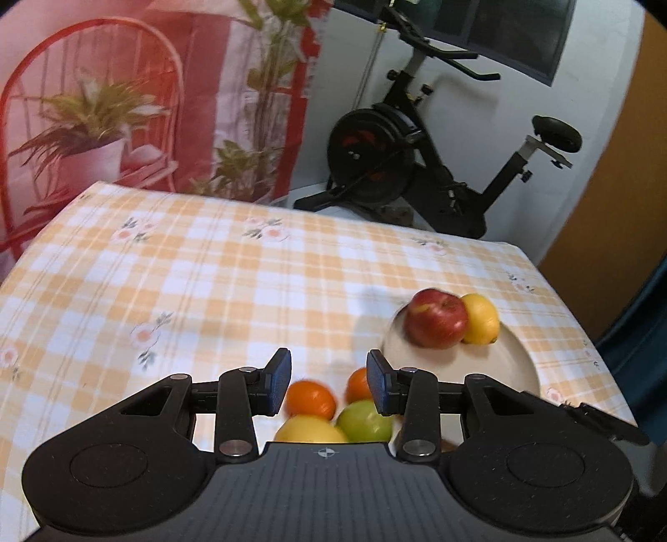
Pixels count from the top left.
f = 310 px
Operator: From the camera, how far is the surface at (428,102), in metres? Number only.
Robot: 1.278
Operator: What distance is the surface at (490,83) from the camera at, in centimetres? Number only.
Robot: 103.3
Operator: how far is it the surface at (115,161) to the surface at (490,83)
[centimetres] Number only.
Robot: 143.3
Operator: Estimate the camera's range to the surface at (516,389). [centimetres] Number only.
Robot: 29.4
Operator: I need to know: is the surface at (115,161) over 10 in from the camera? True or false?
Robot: True.
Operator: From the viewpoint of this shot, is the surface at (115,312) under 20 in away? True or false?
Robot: True.
